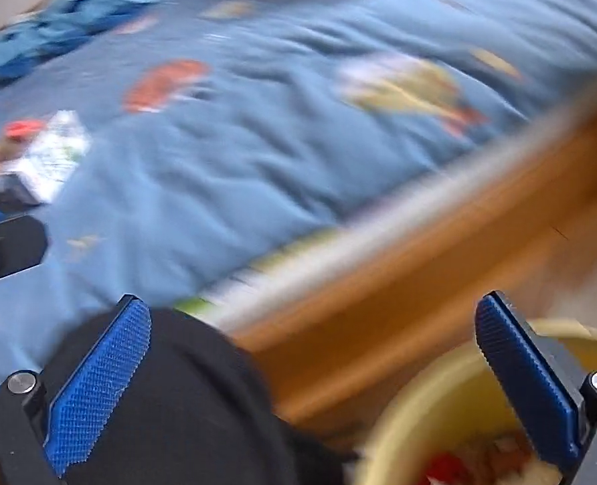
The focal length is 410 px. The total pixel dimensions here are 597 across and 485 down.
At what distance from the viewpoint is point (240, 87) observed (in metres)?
0.44

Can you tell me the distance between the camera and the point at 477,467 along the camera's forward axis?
445 millimetres

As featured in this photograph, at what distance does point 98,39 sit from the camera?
100.5 centimetres

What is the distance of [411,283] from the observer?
1.086ft

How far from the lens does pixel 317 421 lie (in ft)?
1.25

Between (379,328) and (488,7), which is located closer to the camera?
(379,328)

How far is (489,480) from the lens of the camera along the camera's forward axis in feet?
1.39

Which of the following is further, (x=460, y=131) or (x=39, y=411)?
(x=460, y=131)

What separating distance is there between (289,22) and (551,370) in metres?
0.63

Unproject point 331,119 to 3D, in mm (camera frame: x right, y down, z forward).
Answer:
(29, -109, 352)

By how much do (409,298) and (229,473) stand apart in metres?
0.22

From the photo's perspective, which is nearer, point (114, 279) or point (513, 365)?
point (513, 365)

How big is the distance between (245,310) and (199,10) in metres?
0.85

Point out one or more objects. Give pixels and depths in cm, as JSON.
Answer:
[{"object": "yellow bin", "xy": [446, 396], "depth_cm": 32.6}]

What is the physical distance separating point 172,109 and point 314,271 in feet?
0.88

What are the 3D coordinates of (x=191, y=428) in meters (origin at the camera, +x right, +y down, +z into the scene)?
(-0.051, 0.091, 0.180)

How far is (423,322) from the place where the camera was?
0.38 meters

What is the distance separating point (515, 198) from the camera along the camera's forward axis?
0.33m
